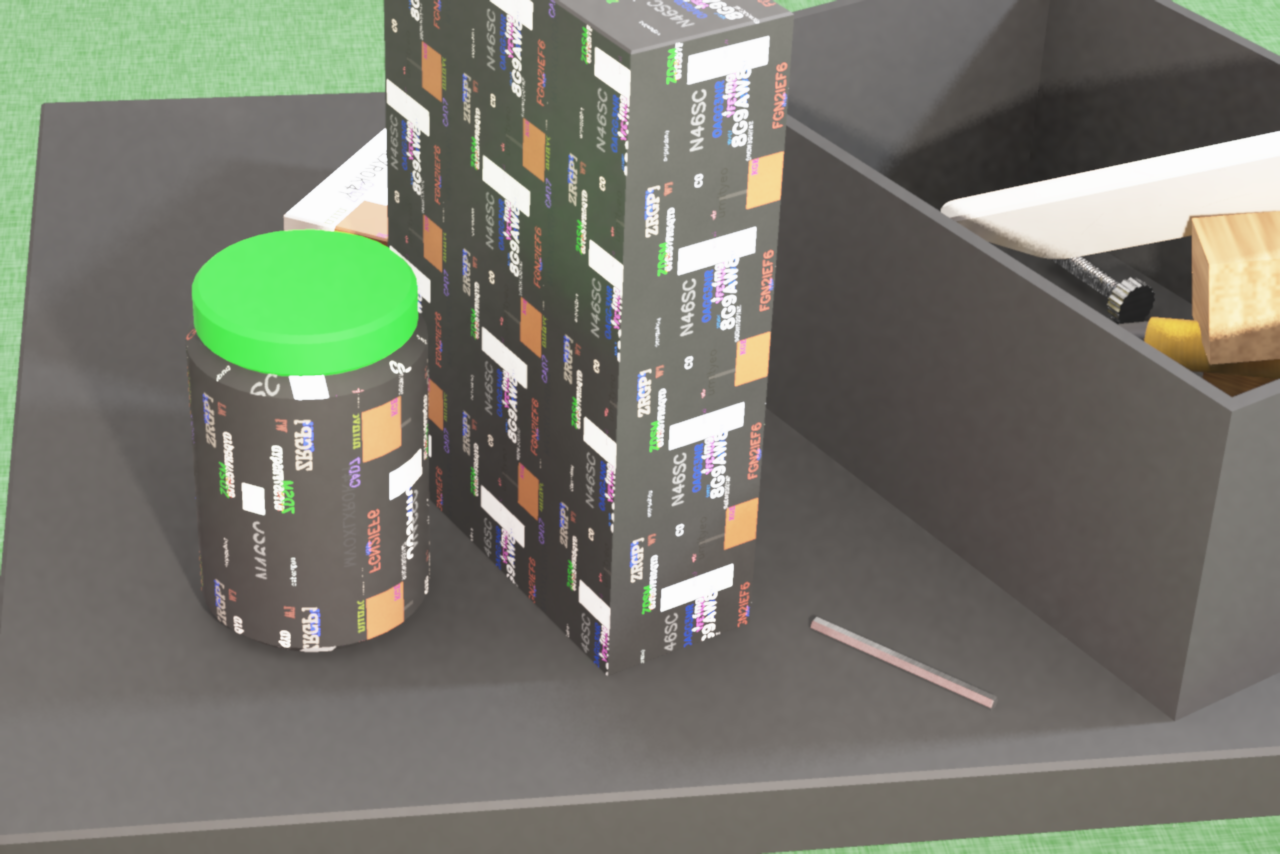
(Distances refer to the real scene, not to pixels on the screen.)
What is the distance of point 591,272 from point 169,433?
24.6 cm

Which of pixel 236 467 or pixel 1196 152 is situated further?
pixel 1196 152

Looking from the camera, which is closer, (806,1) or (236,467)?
(236,467)

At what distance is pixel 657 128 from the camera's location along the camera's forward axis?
2.562ft

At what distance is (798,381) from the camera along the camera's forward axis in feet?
3.289

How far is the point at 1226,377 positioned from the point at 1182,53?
0.513 feet

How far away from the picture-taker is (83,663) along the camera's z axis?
2.888ft

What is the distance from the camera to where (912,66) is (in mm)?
1089

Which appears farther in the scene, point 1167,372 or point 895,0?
point 895,0

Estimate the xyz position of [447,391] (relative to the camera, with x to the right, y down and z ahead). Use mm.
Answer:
(-67, -12, 927)

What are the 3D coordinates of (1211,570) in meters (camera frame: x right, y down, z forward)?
(0.180, 0.045, 0.845)

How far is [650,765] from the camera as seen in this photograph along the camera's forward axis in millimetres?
847

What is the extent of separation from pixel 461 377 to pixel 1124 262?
0.342 m

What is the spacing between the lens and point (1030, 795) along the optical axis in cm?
86.0

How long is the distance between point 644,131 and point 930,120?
1.165 feet

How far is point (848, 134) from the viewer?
3.565ft

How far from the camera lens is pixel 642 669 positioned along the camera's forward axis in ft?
2.914

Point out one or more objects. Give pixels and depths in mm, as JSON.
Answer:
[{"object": "bolt", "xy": [1120, 296], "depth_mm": 1072}, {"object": "jar", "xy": [310, 438], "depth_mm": 837}]
